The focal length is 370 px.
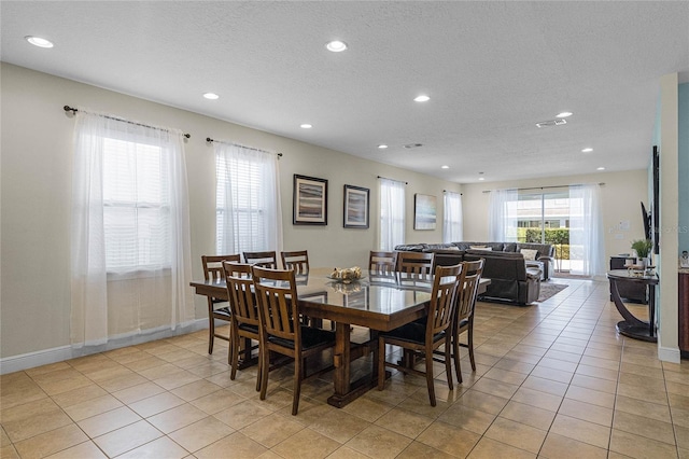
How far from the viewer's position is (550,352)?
3543 millimetres

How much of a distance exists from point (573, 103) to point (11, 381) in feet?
18.7

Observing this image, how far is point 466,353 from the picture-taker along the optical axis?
3.50 m

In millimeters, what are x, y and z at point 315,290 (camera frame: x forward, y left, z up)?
(2824, 219, -466)

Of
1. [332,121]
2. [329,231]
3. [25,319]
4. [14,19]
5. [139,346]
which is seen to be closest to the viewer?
[14,19]

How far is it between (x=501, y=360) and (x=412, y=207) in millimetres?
5303

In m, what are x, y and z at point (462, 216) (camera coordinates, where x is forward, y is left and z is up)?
(10.62, -3.40, 0.39)

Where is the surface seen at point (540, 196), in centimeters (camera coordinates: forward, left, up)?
(948, -506, 85)

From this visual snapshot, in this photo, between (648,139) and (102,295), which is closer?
(102,295)

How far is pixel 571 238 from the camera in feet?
29.4

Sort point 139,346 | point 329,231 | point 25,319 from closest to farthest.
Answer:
point 25,319
point 139,346
point 329,231

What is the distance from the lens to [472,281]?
280 cm

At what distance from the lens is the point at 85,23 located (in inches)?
95.1

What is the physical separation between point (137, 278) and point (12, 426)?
1.72m

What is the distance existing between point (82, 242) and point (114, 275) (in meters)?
0.43

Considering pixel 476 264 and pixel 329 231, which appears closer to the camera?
pixel 476 264

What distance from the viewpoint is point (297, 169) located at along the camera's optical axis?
5.53 meters

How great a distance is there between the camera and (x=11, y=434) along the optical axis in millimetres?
2127

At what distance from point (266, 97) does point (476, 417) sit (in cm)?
334

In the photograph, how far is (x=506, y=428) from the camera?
2188 millimetres

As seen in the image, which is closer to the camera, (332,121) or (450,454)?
(450,454)

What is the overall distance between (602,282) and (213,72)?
28.6 feet

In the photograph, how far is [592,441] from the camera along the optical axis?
6.73ft
